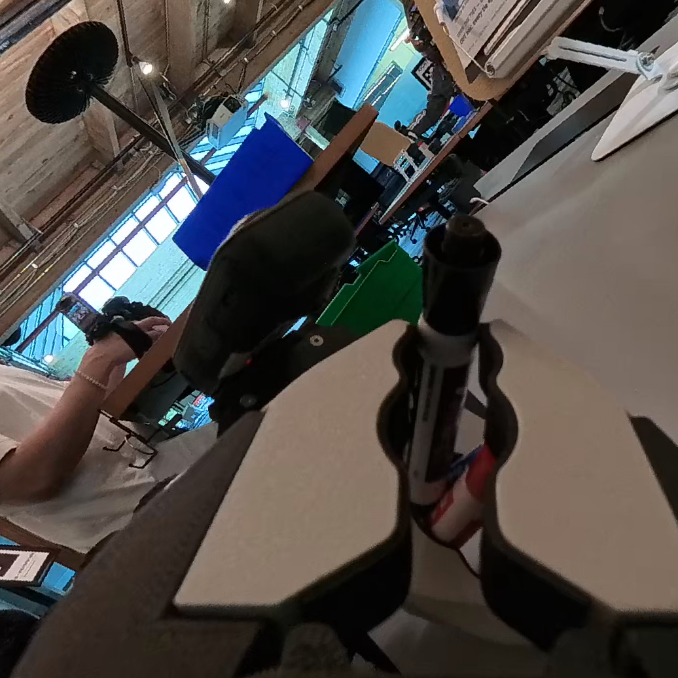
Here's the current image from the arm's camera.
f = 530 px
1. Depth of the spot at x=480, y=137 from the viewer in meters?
2.636 m
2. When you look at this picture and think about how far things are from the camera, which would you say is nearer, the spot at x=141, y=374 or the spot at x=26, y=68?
The spot at x=141, y=374
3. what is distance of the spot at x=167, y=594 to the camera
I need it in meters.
0.070 m
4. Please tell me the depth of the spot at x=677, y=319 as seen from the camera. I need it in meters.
0.239 m
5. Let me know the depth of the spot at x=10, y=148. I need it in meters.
5.196 m
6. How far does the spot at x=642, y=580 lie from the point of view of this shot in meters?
0.060 m
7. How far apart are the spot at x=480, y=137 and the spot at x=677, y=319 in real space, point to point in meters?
2.671 m
